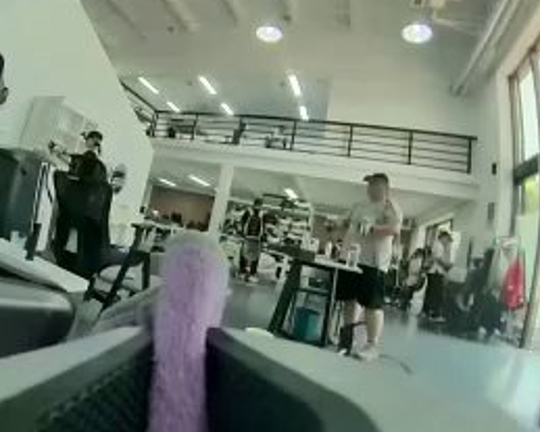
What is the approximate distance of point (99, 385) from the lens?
0.069m

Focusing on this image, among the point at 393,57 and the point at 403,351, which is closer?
the point at 403,351

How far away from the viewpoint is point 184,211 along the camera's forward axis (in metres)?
6.233

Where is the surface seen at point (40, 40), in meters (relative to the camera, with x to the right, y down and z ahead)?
(-2.626, -2.058, 2.698)

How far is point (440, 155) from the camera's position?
6269 millimetres

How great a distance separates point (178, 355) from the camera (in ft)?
0.305

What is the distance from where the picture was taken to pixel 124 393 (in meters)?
0.079

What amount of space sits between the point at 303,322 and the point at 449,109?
18.876 ft

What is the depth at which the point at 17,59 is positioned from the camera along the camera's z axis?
8.094ft

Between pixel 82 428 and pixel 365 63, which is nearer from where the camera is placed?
pixel 82 428

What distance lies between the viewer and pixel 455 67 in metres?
6.209

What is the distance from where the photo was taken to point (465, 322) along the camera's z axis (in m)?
4.627

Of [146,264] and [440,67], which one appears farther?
[440,67]

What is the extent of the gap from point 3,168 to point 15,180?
15.6 centimetres

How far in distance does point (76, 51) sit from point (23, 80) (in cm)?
101.0

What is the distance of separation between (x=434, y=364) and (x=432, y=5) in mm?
5564

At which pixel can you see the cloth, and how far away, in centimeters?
[178,322], 9.6 centimeters

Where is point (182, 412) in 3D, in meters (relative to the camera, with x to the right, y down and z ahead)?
(-0.024, 0.062, 0.090)
